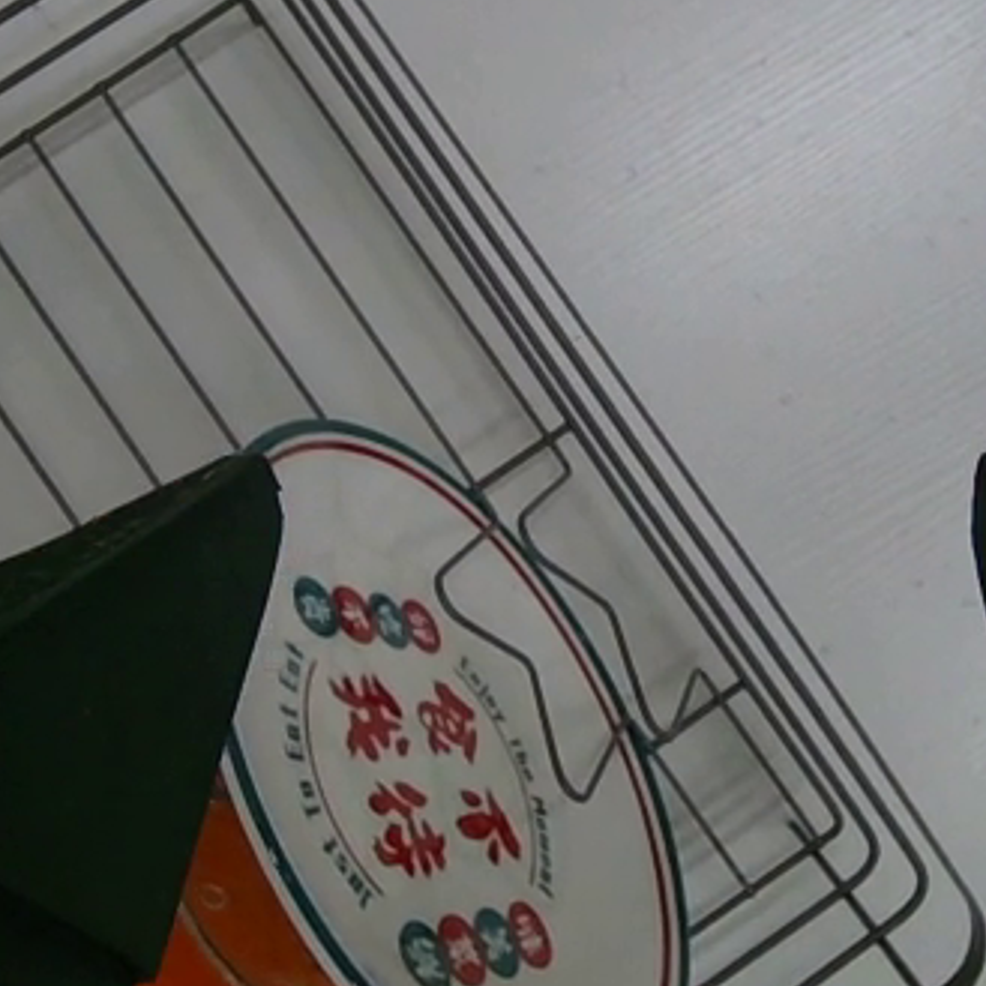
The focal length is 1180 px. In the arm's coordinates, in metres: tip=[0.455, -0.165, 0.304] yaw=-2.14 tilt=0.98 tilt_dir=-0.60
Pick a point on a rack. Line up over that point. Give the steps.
Rack: pixel (594, 397)
Going straight down, the gripper lands at: (616, 469)
Gap right in the picture ≈ -0.007 m
Gap up in the picture ≈ 0.026 m
Picture right, in the arm's axes = (cos(yaw), sin(yaw)) = (cos(-2.14), sin(-2.14)) = (-0.539, -0.842)
Picture up, in the arm's axes = (-sin(yaw), cos(yaw)) = (0.842, -0.539)
Move = gap right * picture right + gap up * picture up = -0.007 * (-0.539, -0.842) + 0.026 * (0.842, -0.539) = (0.026, -0.008) m
New position = tip + move = (0.455, -0.165) + (0.026, -0.008) = (0.481, -0.173) m
Distance to move = sqrt(0.026^2 + (-0.008)^2) = 0.027 m
Lined up already (within 0.02 m)? 0.027 >= 0.02, so no
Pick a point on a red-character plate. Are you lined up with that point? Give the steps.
Red-character plate: pixel (445, 786)
Going straight down, the gripper lands at: (616, 469)
Gap right in the picture ≈ -0.048 m
Gap up in the picture ≈ -0.086 m
Picture right, in the arm's axes = (cos(yaw), sin(yaw)) = (cos(-2.14), sin(-2.14)) = (-0.539, -0.842)
Picture up, in the arm's axes = (-sin(yaw), cos(yaw)) = (0.842, -0.539)
Move = gap right * picture right + gap up * picture up = -0.048 * (-0.539, -0.842) + (-0.086) * (0.842, -0.539) = (-0.047, 0.087) m
New position = tip + move = (0.455, -0.165) + (-0.047, 0.087) = (0.408, -0.078) m
Distance to move = sqrt((-0.047)^2 + 0.087^2) = 0.099 m
Lined up (within 0.02 m)? 0.099 >= 0.02, so no
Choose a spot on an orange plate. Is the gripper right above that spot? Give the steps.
Orange plate: pixel (220, 981)
Going straight down, the gripper lands at: (616, 469)
Gap right in the picture ≈ -0.099 m
Gap up in the picture ≈ -0.127 m
Picture right, in the arm's axes = (cos(yaw), sin(yaw)) = (cos(-2.14), sin(-2.14)) = (-0.539, -0.842)
Picture up, in the arm's axes = (-sin(yaw), cos(yaw)) = (0.842, -0.539)
Move = gap right * picture right + gap up * picture up = -0.099 * (-0.539, -0.842) + (-0.127) * (0.842, -0.539) = (-0.054, 0.152) m
New position = tip + move = (0.455, -0.165) + (-0.054, 0.152) = (0.401, -0.013) m
Distance to move = sqrt((-0.054)^2 + 0.152^2) = 0.161 m
Lined up (within 0.02 m)? 0.161 >= 0.02, so no
